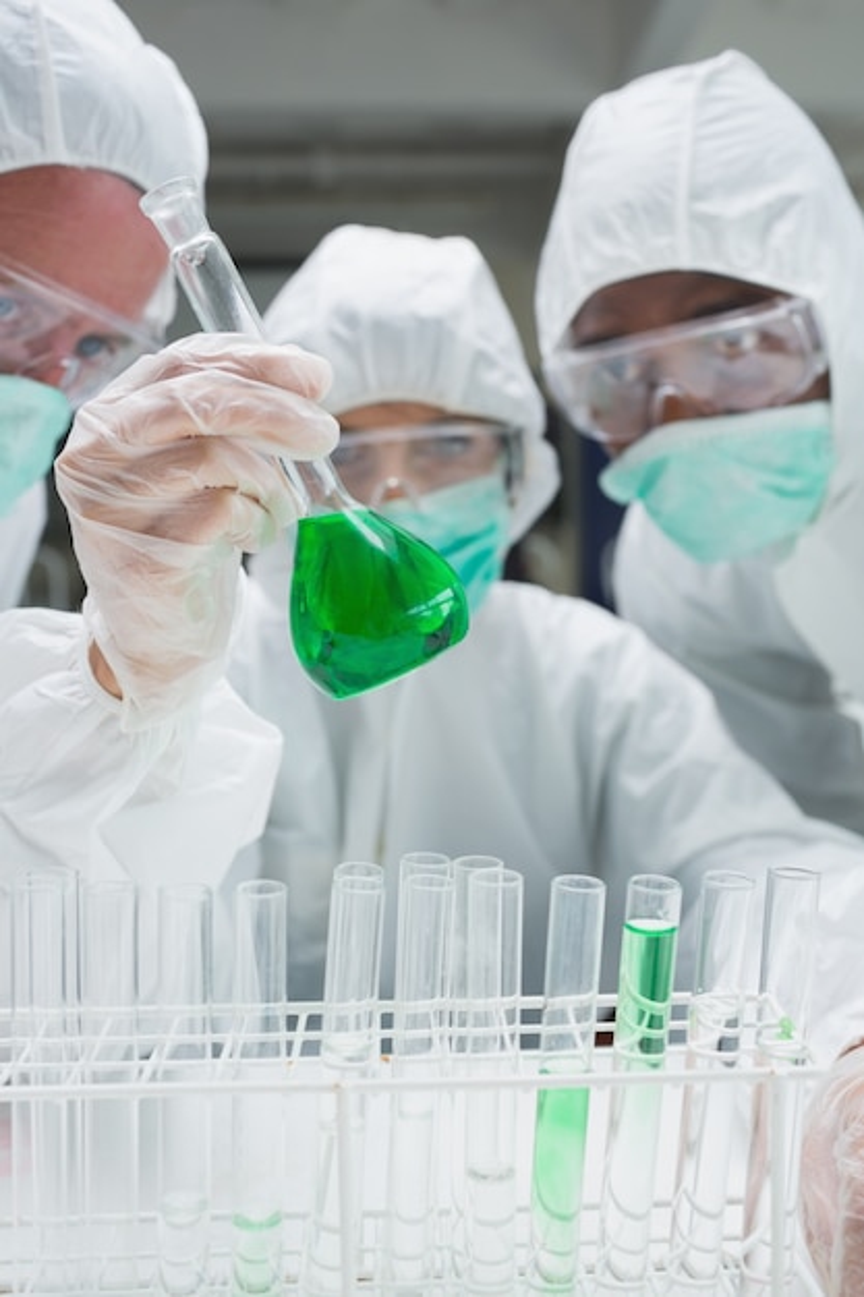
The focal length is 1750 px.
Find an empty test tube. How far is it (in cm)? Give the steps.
Location: (417, 1063)
Edges: (409, 1287), (425, 860)
Apparent size = √((425 - 409)² + (1287 - 860)²) = 427 px
True size ≈ 15.1 cm
Depth = focal length × true size / apparent size = 1750 × 15.1 / 427 = 61.9 cm
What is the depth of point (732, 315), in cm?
92.0
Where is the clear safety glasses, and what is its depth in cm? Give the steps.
Location: (690, 369)
Edges: (556, 398), (821, 340)
Apparent size = √((821 - 556)² + (398 - 340)²) = 271 px
True size ≈ 14.5 cm
Depth = focal length × true size / apparent size = 1750 × 14.5 / 271 = 93.6 cm
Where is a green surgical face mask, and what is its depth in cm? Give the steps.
Location: (730, 479)
Edges: (610, 498), (833, 458)
Apparent size = √((833 - 610)² + (498 - 458)²) = 227 px
True size ≈ 12.4 cm
Depth = focal length × true size / apparent size = 1750 × 12.4 / 227 = 95.6 cm
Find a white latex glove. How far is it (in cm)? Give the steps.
Location: (183, 504)
Edges: (125, 724), (241, 338)
Apparent size = √((241 - 125)² + (724 - 338)²) = 403 px
True size ≈ 14.6 cm
Depth = focal length × true size / apparent size = 1750 × 14.6 / 403 = 63.4 cm
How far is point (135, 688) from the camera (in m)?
0.671
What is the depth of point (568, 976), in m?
0.622
